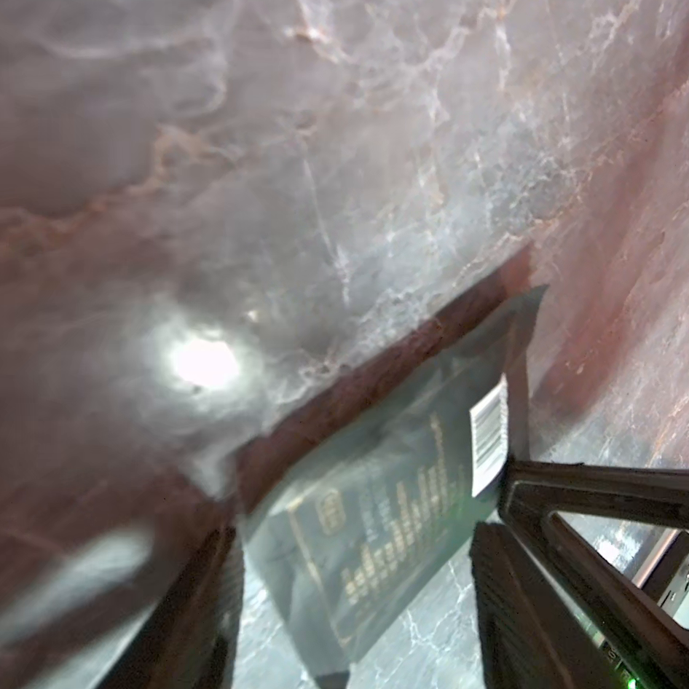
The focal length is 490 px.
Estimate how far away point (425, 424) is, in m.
0.120
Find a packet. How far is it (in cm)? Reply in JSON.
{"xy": [376, 507], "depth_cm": 11.7}
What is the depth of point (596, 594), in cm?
13.4
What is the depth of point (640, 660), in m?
0.126
